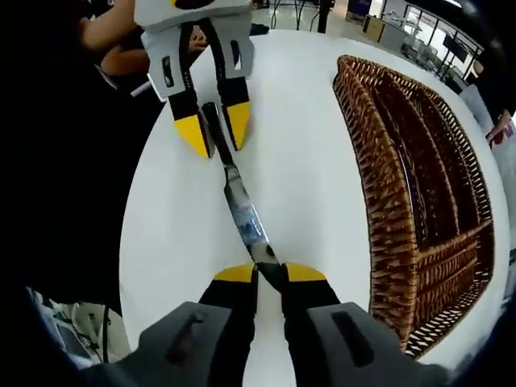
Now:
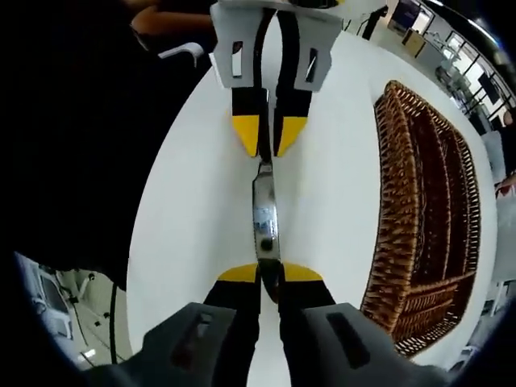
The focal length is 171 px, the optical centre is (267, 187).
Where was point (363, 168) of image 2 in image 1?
[331, 143]
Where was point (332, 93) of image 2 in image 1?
[286, 84]
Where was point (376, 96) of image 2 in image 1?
[332, 76]
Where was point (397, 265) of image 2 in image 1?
[396, 230]
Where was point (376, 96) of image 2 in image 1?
[333, 76]
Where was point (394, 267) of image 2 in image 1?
[393, 234]
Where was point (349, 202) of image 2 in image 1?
[323, 180]
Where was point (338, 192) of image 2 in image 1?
[307, 172]
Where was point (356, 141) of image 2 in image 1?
[318, 120]
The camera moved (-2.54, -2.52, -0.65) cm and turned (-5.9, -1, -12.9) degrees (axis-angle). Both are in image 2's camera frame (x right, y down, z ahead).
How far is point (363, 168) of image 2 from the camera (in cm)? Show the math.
Same point in image 1: (331, 143)
Lens distortion: too large to triangulate
Estimated depth: about 16.7 cm
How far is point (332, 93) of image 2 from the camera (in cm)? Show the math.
Same point in image 1: (286, 84)
Lens distortion: too large to triangulate
Estimated depth: about 19.6 cm
